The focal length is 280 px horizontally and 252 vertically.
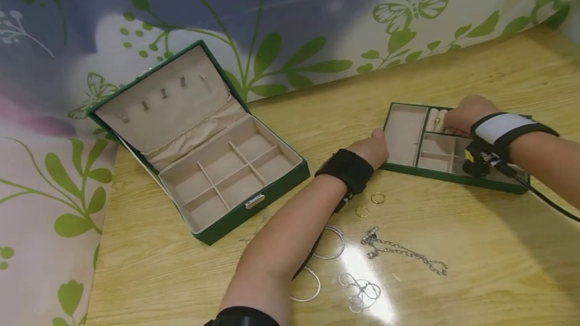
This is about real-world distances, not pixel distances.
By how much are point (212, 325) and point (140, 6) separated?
48.9 cm

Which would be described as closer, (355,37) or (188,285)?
(188,285)

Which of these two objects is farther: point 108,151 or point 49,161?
point 108,151

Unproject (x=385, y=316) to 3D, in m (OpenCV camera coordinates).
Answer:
(0.126, 0.226, 0.370)

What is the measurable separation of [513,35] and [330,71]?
1.243ft

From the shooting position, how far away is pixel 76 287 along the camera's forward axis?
0.422 m

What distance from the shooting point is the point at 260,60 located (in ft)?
1.768

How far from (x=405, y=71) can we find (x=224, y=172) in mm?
459

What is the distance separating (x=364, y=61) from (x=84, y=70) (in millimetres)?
527

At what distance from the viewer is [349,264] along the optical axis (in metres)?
0.416

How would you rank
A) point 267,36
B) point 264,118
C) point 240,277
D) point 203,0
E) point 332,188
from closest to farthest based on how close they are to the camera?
point 240,277 < point 332,188 < point 203,0 < point 267,36 < point 264,118

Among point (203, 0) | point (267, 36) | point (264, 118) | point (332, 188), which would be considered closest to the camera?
point (332, 188)

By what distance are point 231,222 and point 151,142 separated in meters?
0.225

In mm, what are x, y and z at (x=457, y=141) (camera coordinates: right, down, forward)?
(277, -39, 491)

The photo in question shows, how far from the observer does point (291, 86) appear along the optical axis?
609mm

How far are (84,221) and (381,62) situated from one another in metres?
0.659

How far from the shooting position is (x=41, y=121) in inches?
17.47

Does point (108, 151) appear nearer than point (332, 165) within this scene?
No

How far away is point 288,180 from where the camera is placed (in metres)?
0.474

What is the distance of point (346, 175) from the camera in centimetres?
38.6

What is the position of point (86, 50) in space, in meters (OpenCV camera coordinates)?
(-0.353, -0.218, 0.470)

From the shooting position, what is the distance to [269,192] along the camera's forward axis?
18.12 inches

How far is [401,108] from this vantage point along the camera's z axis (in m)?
0.563
